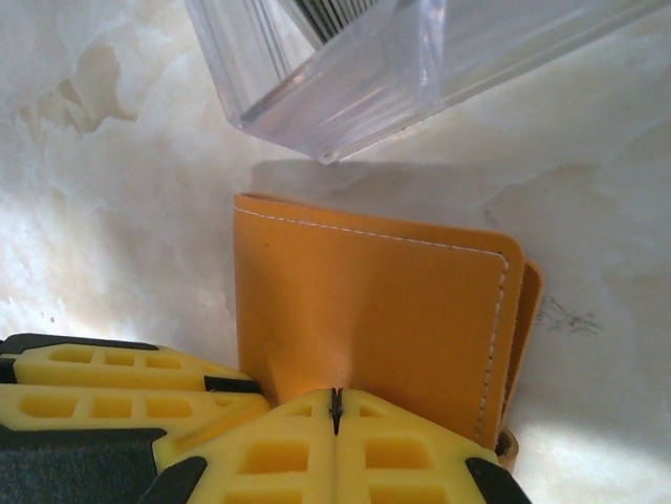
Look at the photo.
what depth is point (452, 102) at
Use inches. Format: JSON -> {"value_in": 3.4}
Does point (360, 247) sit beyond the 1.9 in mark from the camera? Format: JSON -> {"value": true}
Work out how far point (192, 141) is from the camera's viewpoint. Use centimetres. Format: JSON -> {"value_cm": 12.8}
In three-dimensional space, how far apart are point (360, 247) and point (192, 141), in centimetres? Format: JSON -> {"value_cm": 7.2}
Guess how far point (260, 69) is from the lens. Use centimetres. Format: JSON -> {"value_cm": 10.8}
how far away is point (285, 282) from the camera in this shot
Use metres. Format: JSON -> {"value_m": 0.103}
